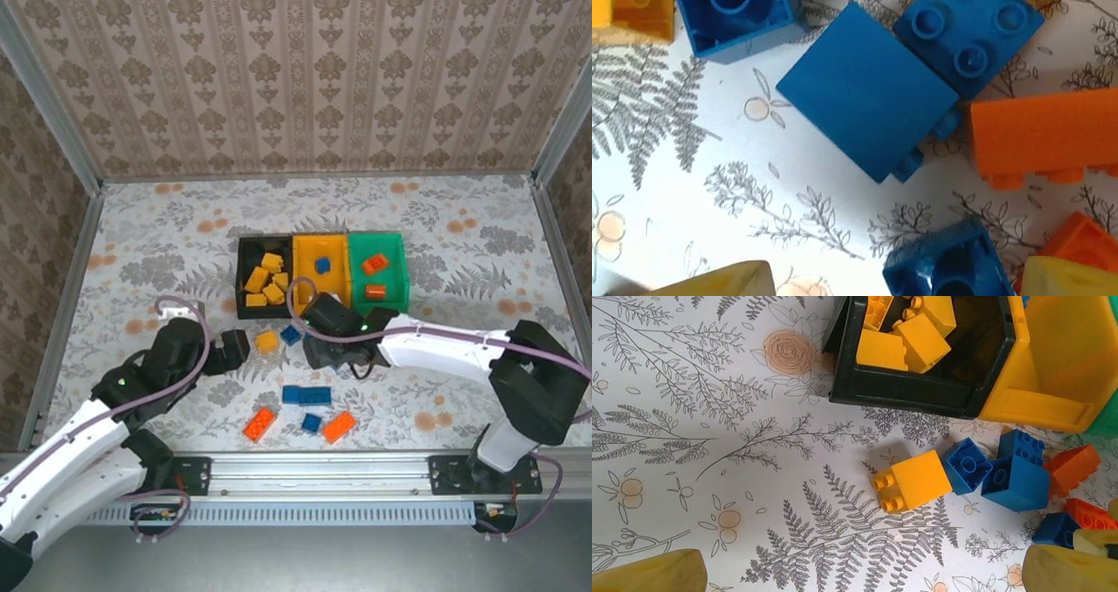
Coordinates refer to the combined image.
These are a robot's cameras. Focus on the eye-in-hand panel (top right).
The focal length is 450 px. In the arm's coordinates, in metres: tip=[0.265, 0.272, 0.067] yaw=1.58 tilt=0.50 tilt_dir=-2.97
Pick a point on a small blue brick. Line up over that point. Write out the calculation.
Small blue brick: at (953, 293)
Going straight down, the gripper lands at: (911, 225)
Error right in the picture ≈ 0.013 m
Error up in the picture ≈ -0.015 m
Picture right, in the arm's axes = (cos(yaw), sin(yaw)) = (cos(1.58), sin(1.58)) = (-0.009, 1.000)
Picture up, in the arm's axes = (-sin(yaw), cos(yaw)) = (-1.000, -0.009)
Move = error right × picture right + error up × picture up = 0.013 × (-0.009, 1.000) + (-0.015) × (-1.000, -0.009) = (0.015, 0.013) m
Goal = tip + move = (0.265, 0.272) + (0.015, 0.013) = (0.280, 0.285) m
Distance to move = √(0.015² + 0.013²) = 0.01985 m
Already lined up (within 0.02 m)? 0.01985 < 0.02, so yes
